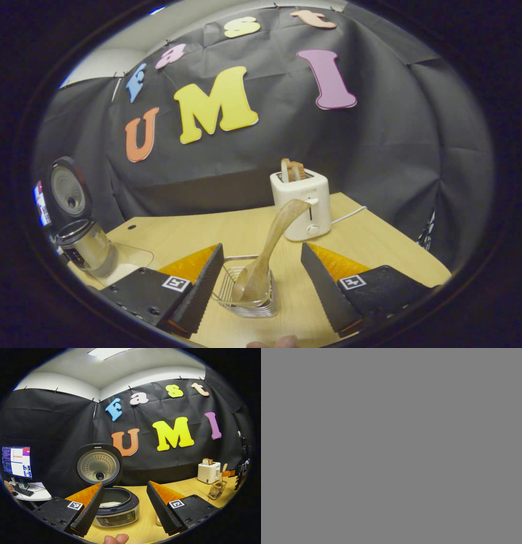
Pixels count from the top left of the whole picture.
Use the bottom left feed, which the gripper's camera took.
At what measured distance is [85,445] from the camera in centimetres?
29.7

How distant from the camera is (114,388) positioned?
1.495 meters

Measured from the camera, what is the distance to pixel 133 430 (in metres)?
0.837

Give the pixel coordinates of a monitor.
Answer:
[17, 461]

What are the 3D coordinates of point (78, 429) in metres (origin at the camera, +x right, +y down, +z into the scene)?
(-0.622, -0.230, 0.896)

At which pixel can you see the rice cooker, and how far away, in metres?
[116, 508], 0.179 metres

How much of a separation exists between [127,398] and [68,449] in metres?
0.984

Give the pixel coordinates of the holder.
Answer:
(216, 491)

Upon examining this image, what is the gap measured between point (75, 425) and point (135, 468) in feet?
2.880

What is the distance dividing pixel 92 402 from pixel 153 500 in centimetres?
143.0

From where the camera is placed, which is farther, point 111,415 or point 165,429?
point 111,415

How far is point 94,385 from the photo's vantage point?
152.8 centimetres

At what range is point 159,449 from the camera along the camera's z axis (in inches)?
27.45

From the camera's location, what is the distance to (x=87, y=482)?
1.073 ft

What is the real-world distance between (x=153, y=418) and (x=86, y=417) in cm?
84.8

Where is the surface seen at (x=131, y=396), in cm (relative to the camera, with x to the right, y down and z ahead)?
(1.9, -69.0, 89.6)

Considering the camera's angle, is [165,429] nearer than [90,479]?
No

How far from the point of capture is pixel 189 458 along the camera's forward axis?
0.580m

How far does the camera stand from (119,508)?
0.602ft

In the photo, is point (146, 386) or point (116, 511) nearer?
point (116, 511)
